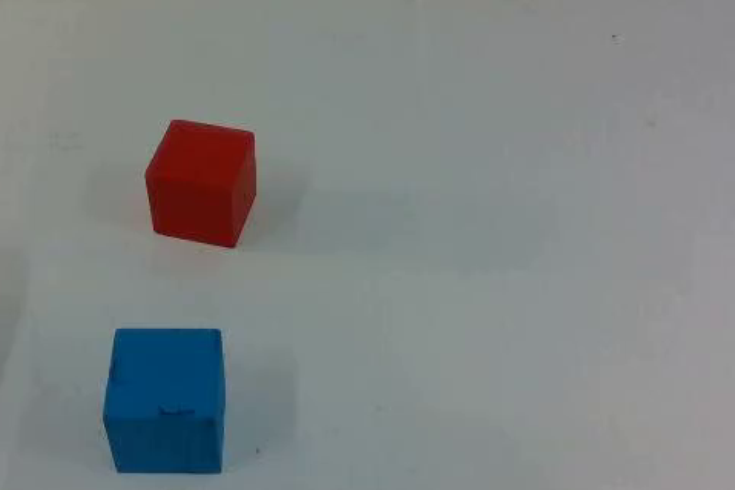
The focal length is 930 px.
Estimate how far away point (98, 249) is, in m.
0.531
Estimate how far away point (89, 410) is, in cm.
46.0
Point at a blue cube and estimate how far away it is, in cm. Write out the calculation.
Location: (164, 400)
Edge pixels: (164, 329), (164, 472)
Span in the image = 472 - 329 = 143 px
Physical span ≈ 6.6 cm
Distance from the camera = focal length * physical span / span in the image = 930 * 6.6 / 143 = 42.9 cm
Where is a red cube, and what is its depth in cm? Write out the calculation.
Location: (201, 183)
Edge pixels: (191, 240), (210, 125)
Span in the image = sqrt((210 - 191)^2 + (240 - 125)^2) = 117 px
Physical span ≈ 6.5 cm
Distance from the camera = focal length * physical span / span in the image = 930 * 6.5 / 117 = 51.7 cm
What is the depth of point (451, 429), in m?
0.446
